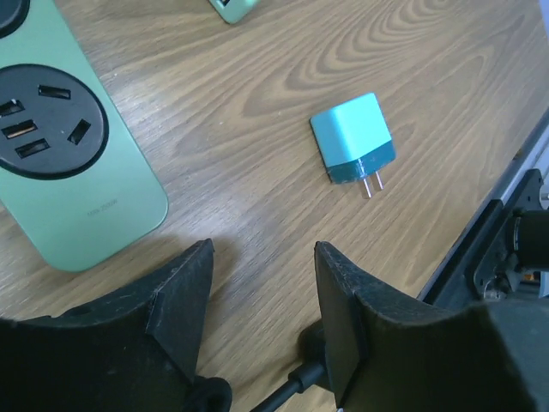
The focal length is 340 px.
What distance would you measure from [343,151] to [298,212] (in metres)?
0.044

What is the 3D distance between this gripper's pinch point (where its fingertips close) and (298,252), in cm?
5.3

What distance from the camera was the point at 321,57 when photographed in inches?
8.41

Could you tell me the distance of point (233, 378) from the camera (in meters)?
0.172

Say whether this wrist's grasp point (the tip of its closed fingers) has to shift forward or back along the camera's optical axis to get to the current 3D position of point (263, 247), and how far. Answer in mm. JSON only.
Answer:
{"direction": "forward", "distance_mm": 35}

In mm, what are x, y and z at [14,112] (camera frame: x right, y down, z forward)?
(-80, -30, 101)

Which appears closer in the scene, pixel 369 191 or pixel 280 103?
pixel 280 103

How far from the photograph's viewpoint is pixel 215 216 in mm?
170

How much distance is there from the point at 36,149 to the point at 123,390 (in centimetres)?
7.9

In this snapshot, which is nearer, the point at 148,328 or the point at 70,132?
the point at 148,328

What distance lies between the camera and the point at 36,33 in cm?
10.6

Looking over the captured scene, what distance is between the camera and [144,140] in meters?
0.151

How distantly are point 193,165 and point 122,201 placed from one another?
0.167 ft

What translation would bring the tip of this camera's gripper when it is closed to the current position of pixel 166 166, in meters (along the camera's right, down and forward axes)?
(-0.046, -0.037, 0.007)

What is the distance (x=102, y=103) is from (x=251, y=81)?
89 millimetres

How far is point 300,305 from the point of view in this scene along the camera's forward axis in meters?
0.198

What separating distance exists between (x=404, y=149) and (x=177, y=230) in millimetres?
186

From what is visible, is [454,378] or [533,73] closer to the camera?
[454,378]

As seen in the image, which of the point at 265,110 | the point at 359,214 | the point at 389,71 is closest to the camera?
the point at 265,110

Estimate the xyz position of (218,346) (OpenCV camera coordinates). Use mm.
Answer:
(-29, 68, 168)

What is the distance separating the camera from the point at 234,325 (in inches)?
6.83

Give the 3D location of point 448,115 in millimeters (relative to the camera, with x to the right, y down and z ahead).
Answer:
(153, -85, 297)

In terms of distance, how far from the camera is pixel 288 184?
0.196m

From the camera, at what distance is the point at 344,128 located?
0.190m

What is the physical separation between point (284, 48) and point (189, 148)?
8.8 cm

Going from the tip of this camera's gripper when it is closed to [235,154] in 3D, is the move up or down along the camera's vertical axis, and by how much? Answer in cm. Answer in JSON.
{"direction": "up", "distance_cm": 4.6}

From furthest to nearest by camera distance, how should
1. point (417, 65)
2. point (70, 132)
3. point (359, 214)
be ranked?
1. point (417, 65)
2. point (359, 214)
3. point (70, 132)
